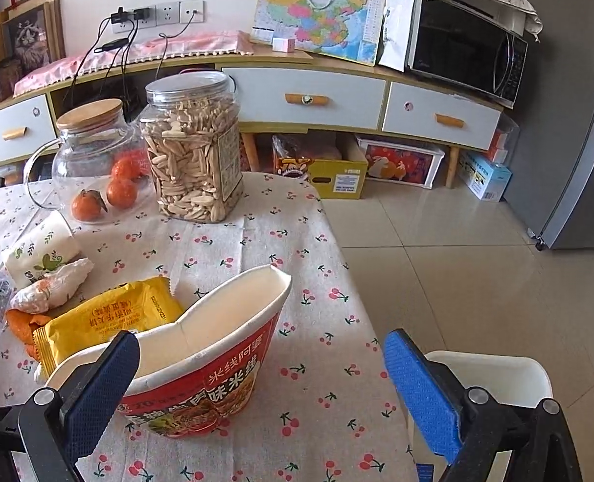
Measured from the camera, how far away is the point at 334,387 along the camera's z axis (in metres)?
0.203

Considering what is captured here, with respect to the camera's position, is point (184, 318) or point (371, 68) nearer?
point (184, 318)

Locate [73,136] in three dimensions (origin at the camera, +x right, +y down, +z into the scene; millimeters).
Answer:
(-236, -117, 245)

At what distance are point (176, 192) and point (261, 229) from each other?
0.099 m

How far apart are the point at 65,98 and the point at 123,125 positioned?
0.699 metres

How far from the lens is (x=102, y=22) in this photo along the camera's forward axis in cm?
63.6

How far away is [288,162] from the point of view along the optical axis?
83.4 cm

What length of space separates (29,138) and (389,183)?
127.0 cm

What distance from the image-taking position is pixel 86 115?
24.8 centimetres

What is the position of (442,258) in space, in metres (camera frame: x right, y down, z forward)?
(0.412, 0.046, 0.785)

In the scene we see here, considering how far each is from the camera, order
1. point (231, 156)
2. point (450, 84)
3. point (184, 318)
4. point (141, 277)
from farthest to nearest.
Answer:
point (450, 84) → point (231, 156) → point (141, 277) → point (184, 318)

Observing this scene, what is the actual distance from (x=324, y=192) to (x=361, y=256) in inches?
9.96

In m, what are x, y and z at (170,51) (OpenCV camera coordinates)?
(-0.328, -0.524, 0.649)

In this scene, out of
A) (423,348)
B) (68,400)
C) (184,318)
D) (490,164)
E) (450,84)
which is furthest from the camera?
(490,164)

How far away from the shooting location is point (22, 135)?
25.07 inches

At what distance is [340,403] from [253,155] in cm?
83.4

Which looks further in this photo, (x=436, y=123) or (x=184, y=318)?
(x=436, y=123)

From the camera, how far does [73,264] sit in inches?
8.64

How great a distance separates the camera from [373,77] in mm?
754

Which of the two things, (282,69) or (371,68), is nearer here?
(282,69)

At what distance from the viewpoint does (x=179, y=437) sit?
0.157 metres

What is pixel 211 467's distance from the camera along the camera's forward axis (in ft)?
0.479

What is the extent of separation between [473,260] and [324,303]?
74.0 centimetres
